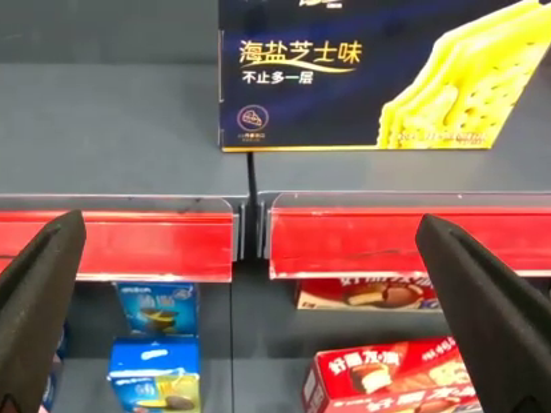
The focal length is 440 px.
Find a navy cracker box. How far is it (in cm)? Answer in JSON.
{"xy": [383, 73], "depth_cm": 21.6}
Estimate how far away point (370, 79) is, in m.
0.22
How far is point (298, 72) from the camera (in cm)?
21.5
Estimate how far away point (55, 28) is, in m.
0.35
